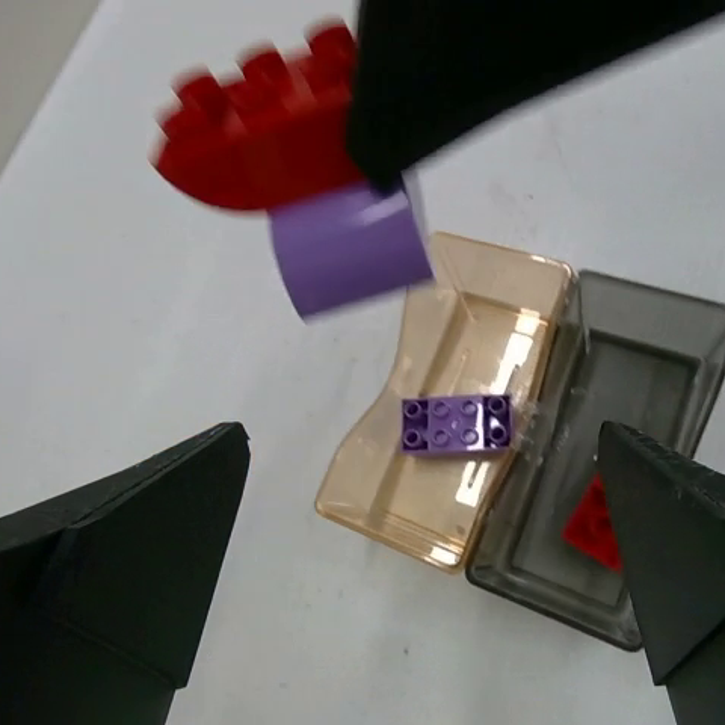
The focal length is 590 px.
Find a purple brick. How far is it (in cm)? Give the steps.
Position in the image: (458, 425)
Endpoints: (456, 396), (456, 455)
Apparent span = 455 − 396 = 59 px
Real span ≈ 3.3 cm
Depth = focal length × real span / apparent span = 590 × 3.3 / 59 = 33.0 cm
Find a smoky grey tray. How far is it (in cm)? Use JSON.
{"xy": [678, 342], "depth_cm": 32.0}
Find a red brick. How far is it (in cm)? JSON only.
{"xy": [594, 526], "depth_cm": 29.2}
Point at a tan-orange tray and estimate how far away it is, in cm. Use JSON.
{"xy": [391, 490], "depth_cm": 34.7}
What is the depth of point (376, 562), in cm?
33.6
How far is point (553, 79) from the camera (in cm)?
10.1
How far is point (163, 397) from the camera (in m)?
0.401
